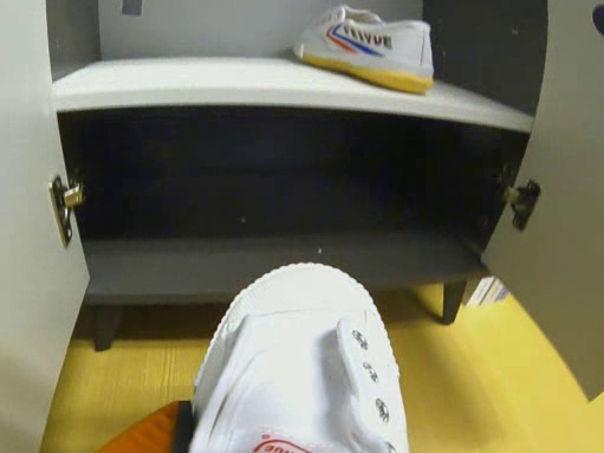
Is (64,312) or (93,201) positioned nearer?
(64,312)

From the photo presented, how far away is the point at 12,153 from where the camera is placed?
16.4 cm

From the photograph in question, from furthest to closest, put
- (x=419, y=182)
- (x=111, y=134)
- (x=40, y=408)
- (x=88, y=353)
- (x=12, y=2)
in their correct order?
(x=419, y=182) → (x=111, y=134) → (x=88, y=353) → (x=40, y=408) → (x=12, y=2)

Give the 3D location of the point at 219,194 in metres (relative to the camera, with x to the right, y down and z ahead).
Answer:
(-0.108, -0.048, 0.489)

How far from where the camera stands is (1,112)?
147mm

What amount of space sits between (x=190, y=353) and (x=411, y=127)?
49.2 cm

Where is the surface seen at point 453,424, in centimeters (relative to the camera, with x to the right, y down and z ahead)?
(19.6, 25.1, 36.0)

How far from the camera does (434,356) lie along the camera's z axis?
1.477 ft

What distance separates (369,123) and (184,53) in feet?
1.014

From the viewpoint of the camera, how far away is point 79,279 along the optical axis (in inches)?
11.09

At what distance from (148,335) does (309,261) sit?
0.711 ft

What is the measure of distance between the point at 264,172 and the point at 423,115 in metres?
0.309

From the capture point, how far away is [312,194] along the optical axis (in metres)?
0.519

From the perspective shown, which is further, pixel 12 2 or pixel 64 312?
pixel 64 312

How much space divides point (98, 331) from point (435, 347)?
42.4 cm

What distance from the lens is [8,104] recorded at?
15.4cm

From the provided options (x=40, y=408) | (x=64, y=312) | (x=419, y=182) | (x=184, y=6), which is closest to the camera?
(x=40, y=408)

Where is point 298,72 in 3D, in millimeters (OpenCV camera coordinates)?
(4, -176, 357)

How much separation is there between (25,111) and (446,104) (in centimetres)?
33.2

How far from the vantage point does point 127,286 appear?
317mm

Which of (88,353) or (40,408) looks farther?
(88,353)

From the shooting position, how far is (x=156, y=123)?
1.640 feet

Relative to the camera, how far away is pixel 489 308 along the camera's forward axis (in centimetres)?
54.0
